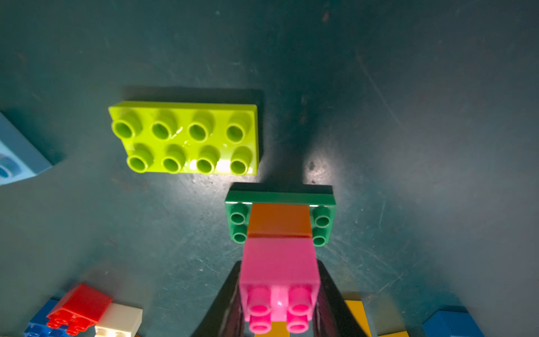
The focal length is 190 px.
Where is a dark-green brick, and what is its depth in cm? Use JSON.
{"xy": [280, 197], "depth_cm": 11.0}
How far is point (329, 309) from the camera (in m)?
0.07
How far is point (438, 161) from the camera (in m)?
0.10
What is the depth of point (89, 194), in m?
0.12
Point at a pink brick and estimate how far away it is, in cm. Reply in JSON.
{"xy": [278, 268], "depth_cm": 7.9}
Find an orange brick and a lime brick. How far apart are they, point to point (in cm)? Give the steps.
Orange brick: at (278, 219), depth ≈ 9.8 cm
Lime brick: at (183, 136), depth ≈ 8.8 cm
Gap in the image plane ≈ 5.9 cm
Depth gap = 9.8 − 8.8 = 1.0 cm
Distance = √(gap in the image plane² + depth gap²) = √(5.9² + 1.0²) = 6.0 cm
